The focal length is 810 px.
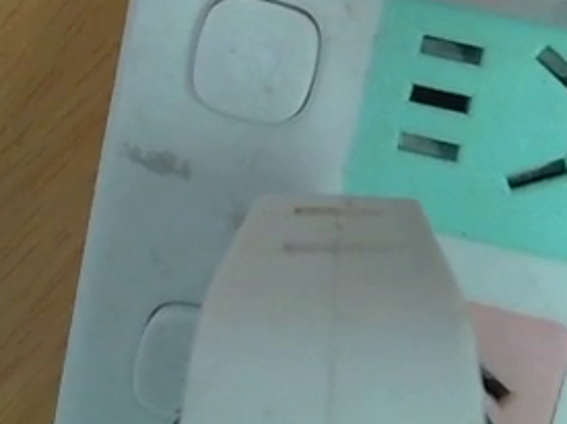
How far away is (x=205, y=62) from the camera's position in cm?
10.1

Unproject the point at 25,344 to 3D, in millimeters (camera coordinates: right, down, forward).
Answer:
(-45, 23, 147)

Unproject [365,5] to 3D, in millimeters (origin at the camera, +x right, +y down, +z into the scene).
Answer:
(10, -25, 96)

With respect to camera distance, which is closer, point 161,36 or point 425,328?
point 425,328

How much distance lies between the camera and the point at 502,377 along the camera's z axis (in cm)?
10.6

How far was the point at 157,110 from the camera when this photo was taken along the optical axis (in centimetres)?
10.3

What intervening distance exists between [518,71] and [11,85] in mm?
86

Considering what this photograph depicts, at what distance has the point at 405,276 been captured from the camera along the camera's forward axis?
5.5 centimetres

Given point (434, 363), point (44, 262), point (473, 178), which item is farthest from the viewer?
point (44, 262)

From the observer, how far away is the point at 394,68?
97mm

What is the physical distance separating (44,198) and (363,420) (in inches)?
4.14

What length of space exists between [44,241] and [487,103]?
83 mm

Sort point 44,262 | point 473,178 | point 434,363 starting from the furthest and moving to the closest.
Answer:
point 44,262
point 473,178
point 434,363

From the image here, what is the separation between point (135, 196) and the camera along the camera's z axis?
0.343 ft

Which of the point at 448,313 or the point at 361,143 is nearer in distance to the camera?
the point at 448,313

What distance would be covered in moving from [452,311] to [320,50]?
0.053 meters

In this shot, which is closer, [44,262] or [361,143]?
[361,143]

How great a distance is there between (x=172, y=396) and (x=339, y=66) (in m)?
0.048

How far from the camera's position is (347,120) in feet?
0.327

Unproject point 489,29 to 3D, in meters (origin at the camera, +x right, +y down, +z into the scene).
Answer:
(0.024, -0.022, 0.093)

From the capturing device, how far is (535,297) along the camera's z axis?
10.3cm

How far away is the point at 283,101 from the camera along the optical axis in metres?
0.101
